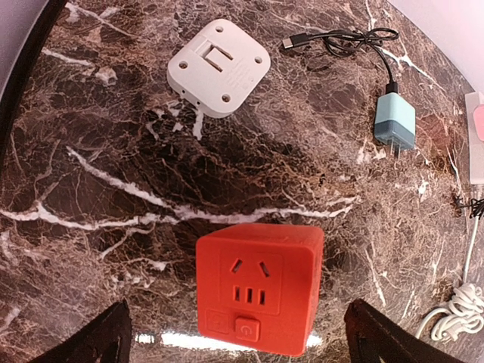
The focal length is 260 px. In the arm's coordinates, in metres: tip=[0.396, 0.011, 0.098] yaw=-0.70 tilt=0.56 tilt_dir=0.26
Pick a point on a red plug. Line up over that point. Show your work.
Red plug: at (259, 270)
Going straight down, the gripper lands at: (223, 297)
Offset right in the image: about 0.015 m
Offset up in the image: about 0.015 m
Image right, in the arm's axes = (cos(yaw), sin(yaw)) = (cos(-0.70), sin(-0.70)) = (0.765, -0.644)
Image up, in the arm's axes = (-sin(yaw), cos(yaw)) = (0.644, 0.765)
Move = offset right * image right + offset up * image up = 0.015 * (0.765, -0.644) + 0.015 * (0.644, 0.765) = (0.021, 0.002) m
New position = tip + move = (0.396, 0.011) + (0.021, 0.002) = (0.417, 0.013) m
Distance to move = sqrt(0.021^2 + 0.002^2) = 0.021 m
Lined up to begin with (within 0.02 m)? 0.021 >= 0.02, so no
